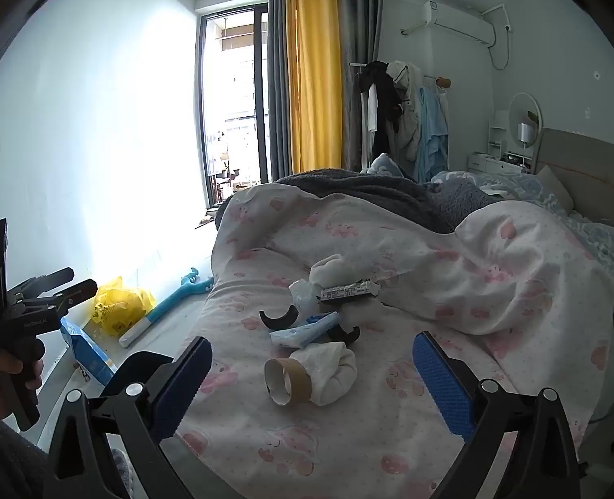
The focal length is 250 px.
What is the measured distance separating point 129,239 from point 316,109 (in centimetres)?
168.0

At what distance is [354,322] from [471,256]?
0.676 feet

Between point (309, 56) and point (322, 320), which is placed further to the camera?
point (309, 56)

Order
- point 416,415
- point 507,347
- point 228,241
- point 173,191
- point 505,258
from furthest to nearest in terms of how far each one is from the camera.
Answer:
point 173,191 > point 228,241 > point 505,258 > point 507,347 > point 416,415

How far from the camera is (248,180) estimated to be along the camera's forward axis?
327.4 cm

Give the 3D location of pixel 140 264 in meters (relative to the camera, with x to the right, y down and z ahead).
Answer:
(-1.034, 0.081, 1.300)

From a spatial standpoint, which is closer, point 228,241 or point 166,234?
point 228,241

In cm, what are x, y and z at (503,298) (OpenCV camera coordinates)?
(24.7, 5.8, 23.7)

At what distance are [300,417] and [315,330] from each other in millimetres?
95

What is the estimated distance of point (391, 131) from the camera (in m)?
1.742

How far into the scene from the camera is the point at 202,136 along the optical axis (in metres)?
2.128

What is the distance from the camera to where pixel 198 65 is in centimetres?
179.8

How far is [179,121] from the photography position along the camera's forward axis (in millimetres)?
1722

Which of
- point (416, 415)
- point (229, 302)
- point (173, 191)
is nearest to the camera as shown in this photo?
point (416, 415)

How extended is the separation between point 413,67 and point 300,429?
2399mm

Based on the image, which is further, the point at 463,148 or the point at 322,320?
the point at 463,148

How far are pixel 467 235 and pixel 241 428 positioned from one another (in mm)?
391

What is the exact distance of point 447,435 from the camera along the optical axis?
15.8 centimetres

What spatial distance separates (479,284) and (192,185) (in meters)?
2.321

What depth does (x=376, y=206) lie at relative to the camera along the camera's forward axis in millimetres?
480

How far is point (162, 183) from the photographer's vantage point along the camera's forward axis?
1.569m

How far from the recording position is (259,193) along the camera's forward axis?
0.526 meters

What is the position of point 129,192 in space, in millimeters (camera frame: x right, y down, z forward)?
(-1061, -356, 1193)
